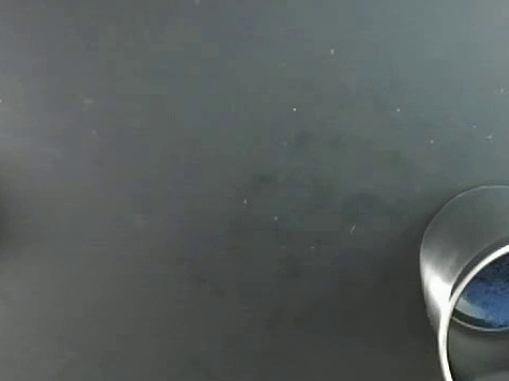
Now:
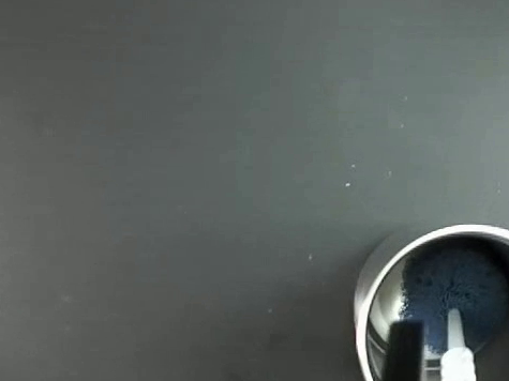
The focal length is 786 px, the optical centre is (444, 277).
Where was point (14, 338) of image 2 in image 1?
[42, 145]
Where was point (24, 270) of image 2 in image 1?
[44, 74]
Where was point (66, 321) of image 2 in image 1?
[92, 126]
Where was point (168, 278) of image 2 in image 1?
[189, 79]
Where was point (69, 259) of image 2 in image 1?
[88, 61]
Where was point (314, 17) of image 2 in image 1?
out of view
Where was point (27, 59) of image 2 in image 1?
out of view
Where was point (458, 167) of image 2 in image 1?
out of view
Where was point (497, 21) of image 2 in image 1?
out of view
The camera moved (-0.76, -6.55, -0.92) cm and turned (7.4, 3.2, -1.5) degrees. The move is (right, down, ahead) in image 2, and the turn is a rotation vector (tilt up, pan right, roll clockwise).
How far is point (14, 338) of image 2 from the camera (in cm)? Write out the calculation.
Match in image 1: (42, 145)
Lens distortion: small
Without the rotation = (42, 145) rotated by (-7.4, -3.2, 1.5) degrees = (-6, 234)
Parallax in y = 234 − 338 = -104 px
Pixels from centre = 234 − 277 = -43 px
Depth = (focal length × move down − pixels from centre × move ahead) / parallax = (786 × (-6.55) − (-43) × (-0.92)) / (-104) = (-5148.3 − 39.56) / (-104) = -5187.86 / (-104) = 49.9 cm
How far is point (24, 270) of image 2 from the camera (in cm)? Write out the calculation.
Match in image 1: (44, 74)
Lens distortion: small
Without the rotation = (44, 74) rotated by (-7.4, -3.2, 1.5) degrees = (3, 164)
Parallax in y = 164 − 270 = -106 px
Pixels from centre = 164 − 277 = -113 px
Depth = (focal length × move down − pixels from centre × move ahead) / parallax = (786 × (-6.55) − (-113) × (-0.92)) / (-106) = (-5148.3 − 103.96) / (-106) = -5252.26 / (-106) = 49.5 cm
